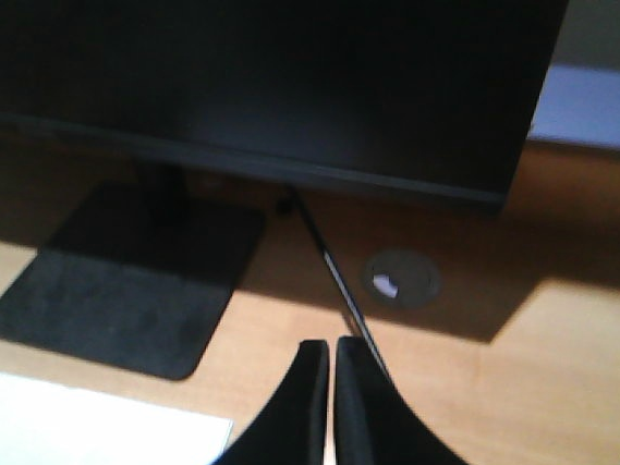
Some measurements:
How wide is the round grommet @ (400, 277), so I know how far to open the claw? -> Around 6.8cm, I'd say.
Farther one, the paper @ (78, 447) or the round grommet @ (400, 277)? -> The round grommet, by depth.
